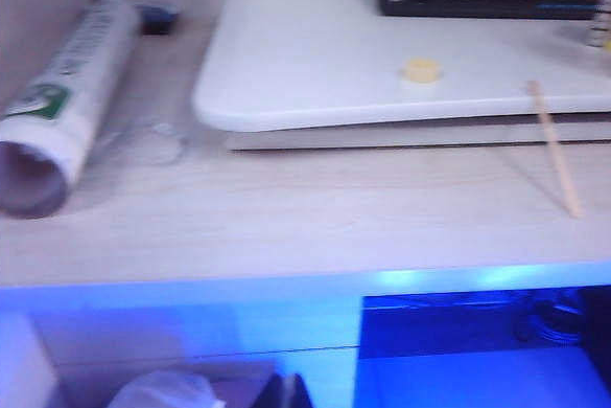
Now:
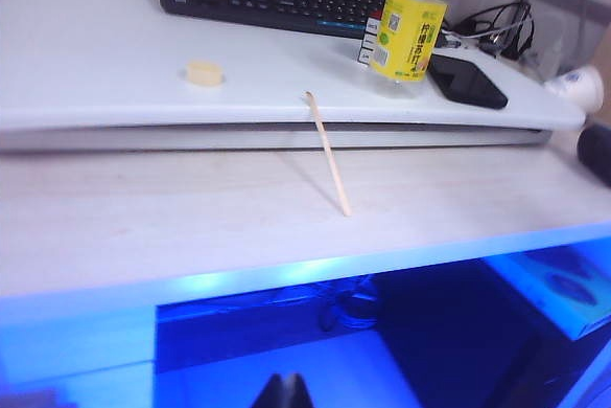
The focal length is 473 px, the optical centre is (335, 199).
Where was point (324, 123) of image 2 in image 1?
[550, 115]
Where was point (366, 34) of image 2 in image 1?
[597, 13]
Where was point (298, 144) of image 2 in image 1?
[517, 139]
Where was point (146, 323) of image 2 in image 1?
[351, 312]
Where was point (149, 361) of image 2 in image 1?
[354, 347]
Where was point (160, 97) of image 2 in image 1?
[379, 96]
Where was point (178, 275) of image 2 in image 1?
[397, 270]
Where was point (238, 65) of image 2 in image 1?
[451, 59]
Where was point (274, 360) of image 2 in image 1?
[467, 363]
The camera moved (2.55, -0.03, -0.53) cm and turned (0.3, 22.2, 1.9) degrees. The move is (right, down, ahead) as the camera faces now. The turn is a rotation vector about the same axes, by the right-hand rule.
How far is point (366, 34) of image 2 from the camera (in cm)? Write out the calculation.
Same point in image 1: (597, 13)
Lens distortion: small
Corrected for the turn = (597, 13) rotated by (-0.3, -22.2, -1.9) degrees = (386, 33)
Disparity in x = 386 − 366 = 20 px
Pixels from centre = 386 − 335 = 51 px
Depth = (focal length × move right − pixels from centre × move ahead) ÷ disparity = (473 × 2.55 − 51 × (-0.53)) ÷ 20 = (1206.15 − (-27.03)) ÷ 20 = 1233.18 ÷ 20 = 61.7 cm
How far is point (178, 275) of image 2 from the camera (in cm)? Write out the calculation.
Same point in image 1: (397, 270)
Lens distortion: small
Corrected for the turn = (397, 270) rotated by (-0.3, -22.2, -1.9) degrees = (213, 275)
Disparity in x = 213 − 178 = 35 px
Pixels from centre = 213 − 335 = -122 px
Depth = (focal length × move right − pixels from centre × move ahead) ÷ disparity = (473 × 2.55 − (-122) × (-0.53)) ÷ 35 = (1206.15 − 64.66) ÷ 35 = 1141.49 ÷ 35 = 32.6 cm
